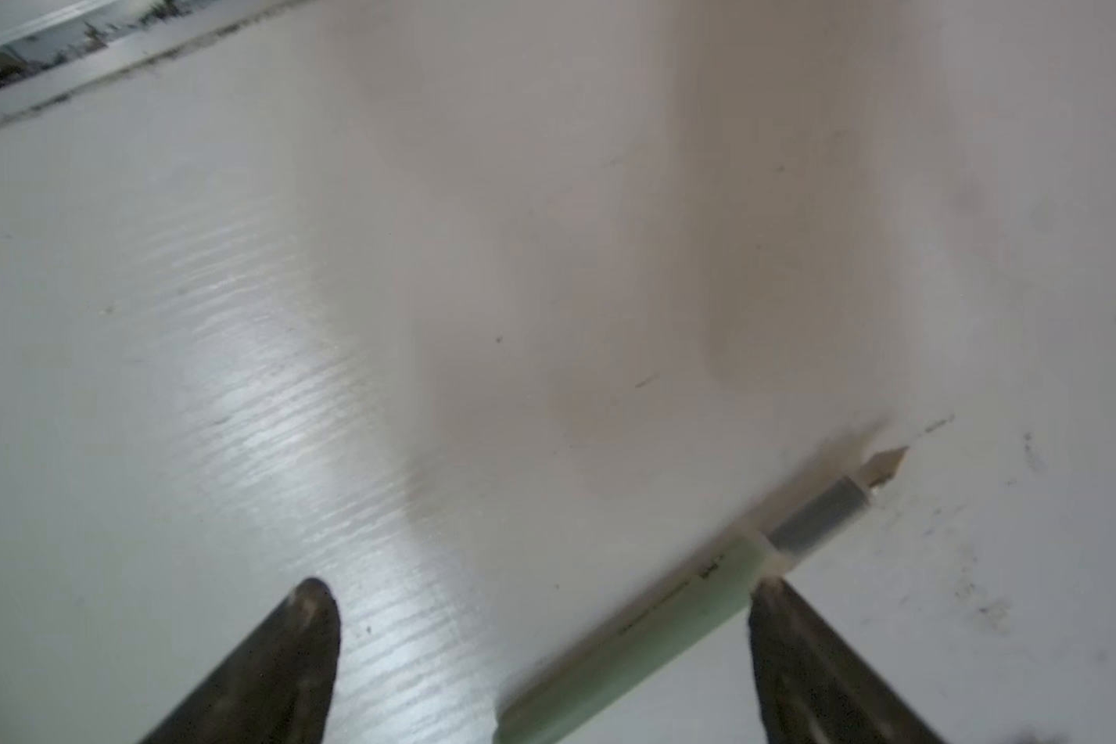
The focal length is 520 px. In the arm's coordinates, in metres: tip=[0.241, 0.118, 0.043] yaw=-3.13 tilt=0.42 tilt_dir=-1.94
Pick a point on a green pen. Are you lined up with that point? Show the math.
Green pen: at (706, 597)
Spot straight below the gripper: (521, 514)
Error right in the picture ≈ 0.047 m
Error up in the picture ≈ -0.022 m
Picture right, in the arm's axes = (cos(yaw), sin(yaw)) = (cos(-3.13), sin(-3.13)) = (-1.000, -0.012)
Picture up, in the arm's axes = (-sin(yaw), cos(yaw)) = (0.012, -1.000)
Move = error right × picture right + error up × picture up = 0.047 × (-1.000, -0.012) + (-0.022) × (0.012, -1.000) = (-0.047, 0.021) m
Goal = tip + move = (0.241, 0.118) + (-0.047, 0.021) = (0.194, 0.139) m
Distance to move = √((-0.047)² + 0.021²) = 0.051 m
Lined up (within 0.02 m)? 0.051 ≥ 0.02, so no
